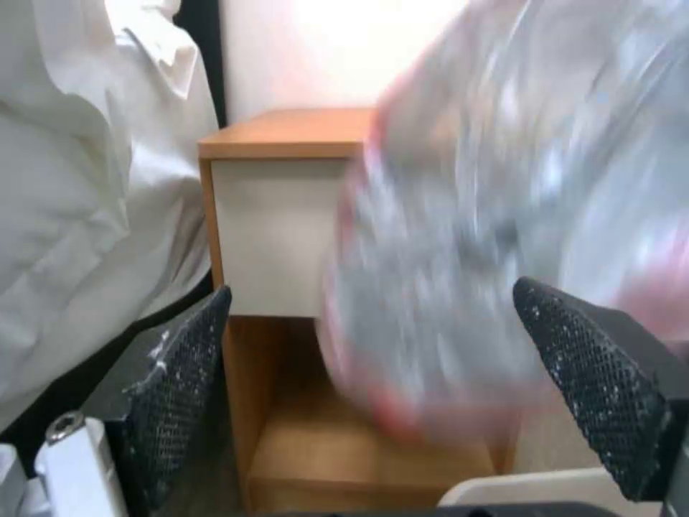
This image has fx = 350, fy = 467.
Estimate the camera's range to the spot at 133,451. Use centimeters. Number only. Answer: 7.3
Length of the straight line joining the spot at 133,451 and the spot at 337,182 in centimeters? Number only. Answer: 33.1
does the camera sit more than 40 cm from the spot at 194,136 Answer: Yep
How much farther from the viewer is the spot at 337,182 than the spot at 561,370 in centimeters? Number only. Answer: 28.4
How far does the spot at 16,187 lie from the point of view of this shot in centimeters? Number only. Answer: 19.5
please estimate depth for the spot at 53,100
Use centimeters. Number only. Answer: 19.4
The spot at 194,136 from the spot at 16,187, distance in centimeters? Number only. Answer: 31.9
